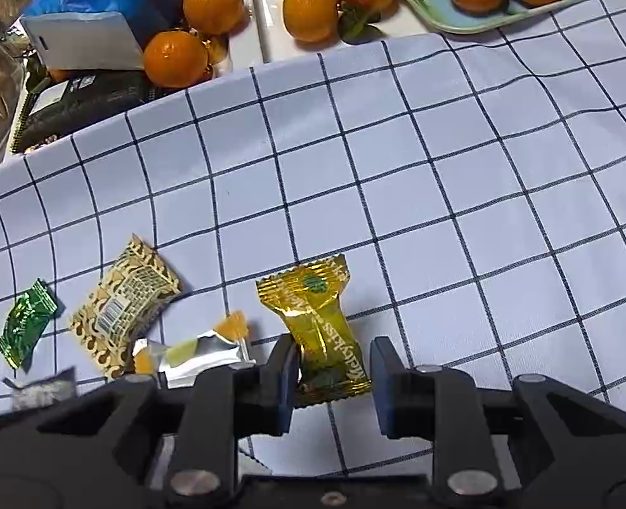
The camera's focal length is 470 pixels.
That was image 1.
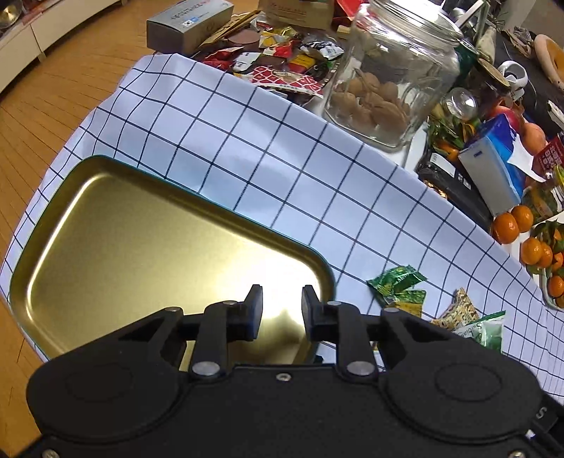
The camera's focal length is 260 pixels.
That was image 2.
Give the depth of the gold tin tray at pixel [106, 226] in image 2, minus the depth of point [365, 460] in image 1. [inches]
1.4 inches

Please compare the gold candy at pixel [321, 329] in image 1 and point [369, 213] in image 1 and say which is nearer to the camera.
the gold candy at pixel [321, 329] in image 1

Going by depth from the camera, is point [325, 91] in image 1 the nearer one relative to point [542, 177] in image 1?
no

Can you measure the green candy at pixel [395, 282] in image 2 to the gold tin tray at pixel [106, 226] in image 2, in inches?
11.7 inches

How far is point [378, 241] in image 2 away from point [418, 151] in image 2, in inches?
5.6 inches

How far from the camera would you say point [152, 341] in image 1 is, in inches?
9.3 inches

